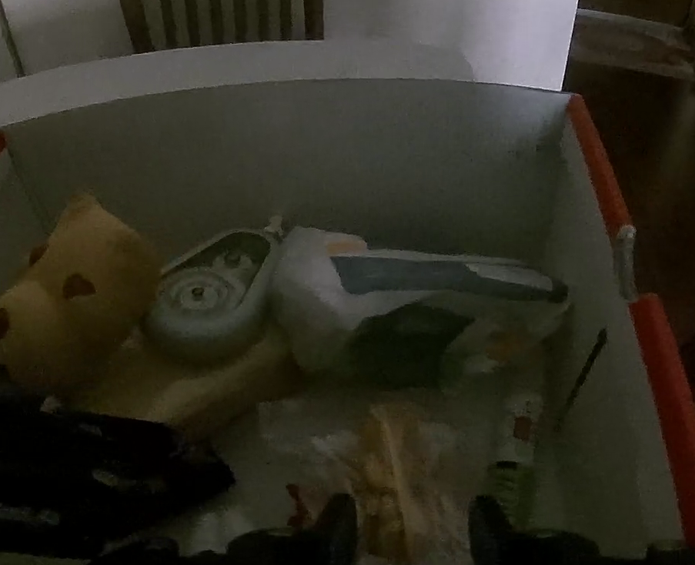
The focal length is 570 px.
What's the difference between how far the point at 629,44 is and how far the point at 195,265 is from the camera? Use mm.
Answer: 1959 millimetres
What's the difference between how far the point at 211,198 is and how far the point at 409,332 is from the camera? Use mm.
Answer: 71 millimetres
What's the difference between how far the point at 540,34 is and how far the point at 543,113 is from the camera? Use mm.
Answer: 884 millimetres
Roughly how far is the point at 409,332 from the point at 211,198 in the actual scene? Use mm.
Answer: 130 millimetres
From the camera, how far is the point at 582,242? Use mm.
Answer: 198 millimetres
